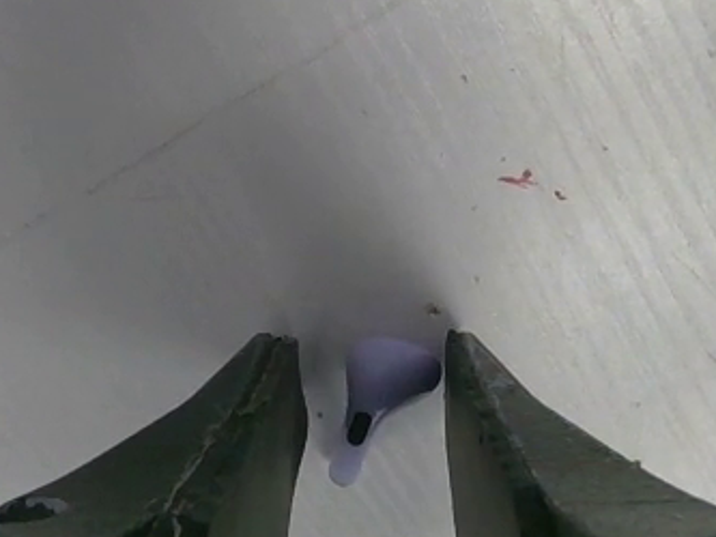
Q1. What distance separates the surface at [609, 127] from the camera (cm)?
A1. Around 13.5 cm

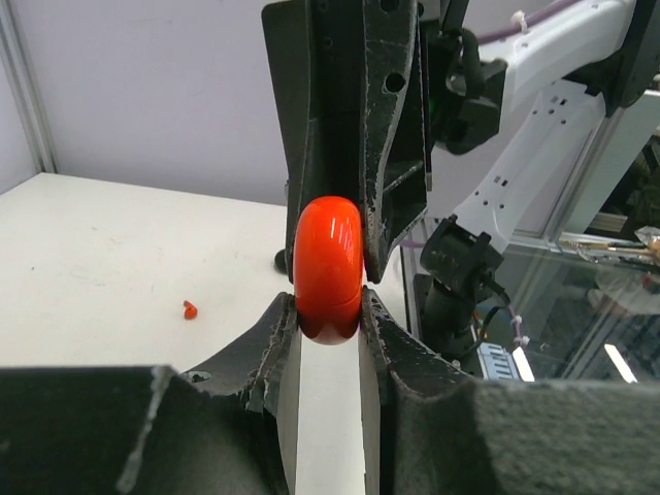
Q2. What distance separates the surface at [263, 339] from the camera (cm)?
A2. Around 9.7 cm

